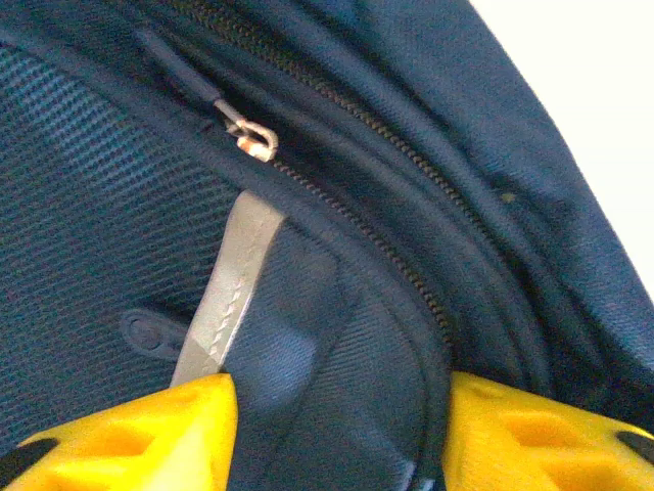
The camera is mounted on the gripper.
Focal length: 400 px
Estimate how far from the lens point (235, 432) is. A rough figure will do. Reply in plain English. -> Looks like 0.09 meters.
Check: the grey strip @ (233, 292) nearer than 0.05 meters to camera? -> no
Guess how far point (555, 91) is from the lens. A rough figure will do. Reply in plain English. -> 0.13 meters.
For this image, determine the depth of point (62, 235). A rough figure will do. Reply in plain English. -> Point (62, 235) sits about 0.09 meters away.
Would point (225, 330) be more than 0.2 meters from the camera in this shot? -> no
